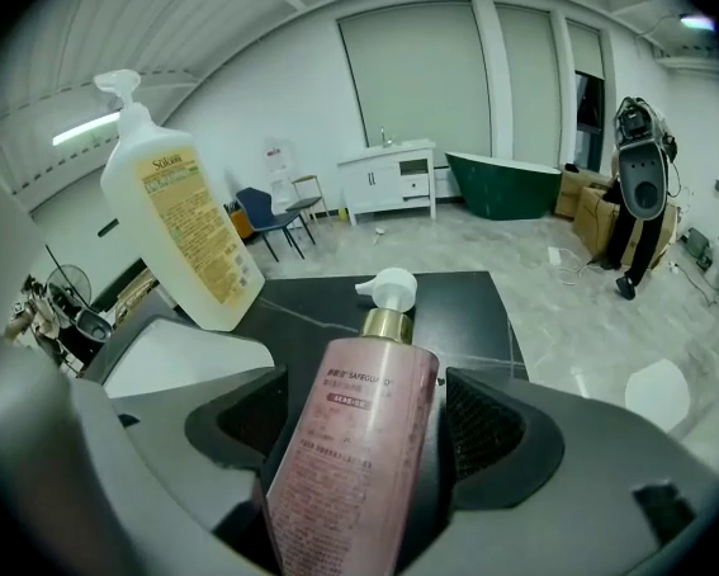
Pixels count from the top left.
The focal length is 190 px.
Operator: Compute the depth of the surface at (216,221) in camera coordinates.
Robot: roughly 0.176 metres
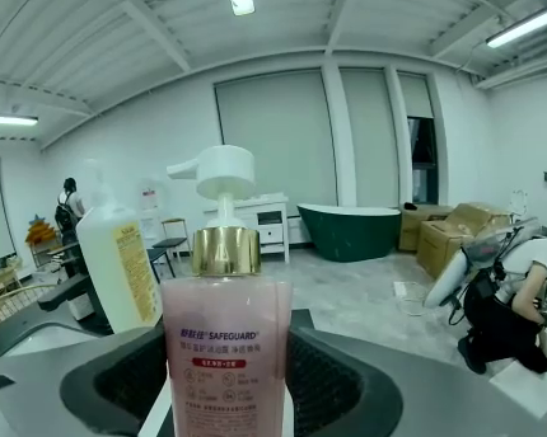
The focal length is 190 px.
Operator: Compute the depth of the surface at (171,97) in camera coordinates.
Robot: roughly 2.439 metres
